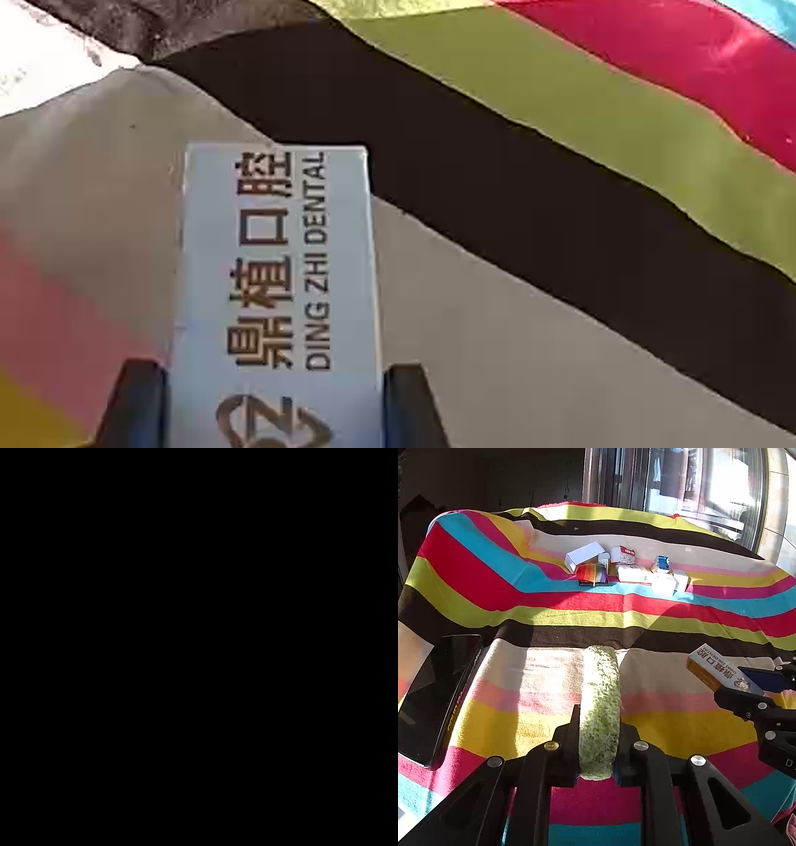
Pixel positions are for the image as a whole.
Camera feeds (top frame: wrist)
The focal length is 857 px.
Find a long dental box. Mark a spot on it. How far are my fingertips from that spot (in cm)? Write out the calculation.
Where the fingertips would meet: at (287, 406), depth ~ 12.9 cm
Long dental box: at (278, 368), depth ~ 10.9 cm
Forward = object depth - fingertip depth = 10.9 - 12.9 = -2.0 cm
Right of the fingertips ~ -0.1 cm
Down from the fingertips ~ -1.1 cm
Straight-line distance = sqrt(forward**2 + right**2 + down**2) = sqrt((-2.0)**2 + (-0.1)**2 + (-1.1)**2) = 2.3 cm
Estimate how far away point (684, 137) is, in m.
0.253
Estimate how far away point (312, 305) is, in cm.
11.6
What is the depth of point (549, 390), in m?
0.193
